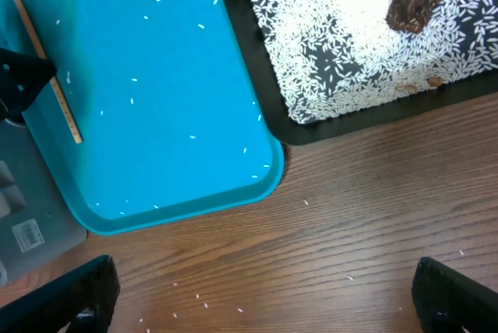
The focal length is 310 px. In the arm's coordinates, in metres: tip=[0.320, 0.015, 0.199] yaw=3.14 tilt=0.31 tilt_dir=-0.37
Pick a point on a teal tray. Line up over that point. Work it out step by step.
Teal tray: pixel (176, 159)
Spot straight below the gripper: (327, 135)
Gap right in the picture ≈ -0.162 m
Gap up in the picture ≈ -0.043 m
Picture right, in the arm's axes = (cos(yaw), sin(yaw)) = (cos(3.14), sin(3.14)) = (-1.000, 0.002)
Picture up, in the arm's axes = (-sin(yaw), cos(yaw)) = (-0.002, -1.000)
Move = gap right × picture right + gap up × picture up = -0.162 × (-1.000, 0.002) + (-0.043) × (-0.002, -1.000) = (0.162, 0.043) m
Goal = tip + move = (0.320, 0.015) + (0.162, 0.043) = (0.482, 0.058) m
Length of the move = √(0.162² + 0.043²) = 0.168 m
Lined up already (within 0.02 m)? 0.168 ≥ 0.02, so no
